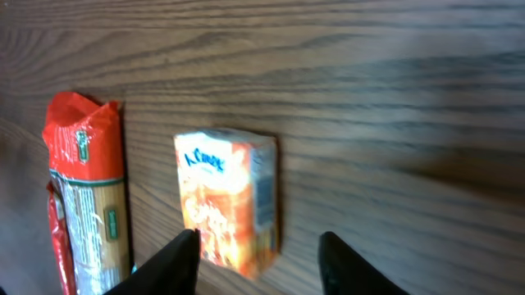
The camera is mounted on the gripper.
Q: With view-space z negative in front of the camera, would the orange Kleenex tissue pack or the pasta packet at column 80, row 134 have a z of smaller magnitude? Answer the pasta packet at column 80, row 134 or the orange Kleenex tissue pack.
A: the orange Kleenex tissue pack
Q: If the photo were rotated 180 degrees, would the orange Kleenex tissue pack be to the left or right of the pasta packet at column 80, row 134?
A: left
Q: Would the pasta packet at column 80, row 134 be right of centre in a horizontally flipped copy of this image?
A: yes
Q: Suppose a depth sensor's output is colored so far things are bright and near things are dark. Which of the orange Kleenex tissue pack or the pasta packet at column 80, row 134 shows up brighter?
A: the pasta packet
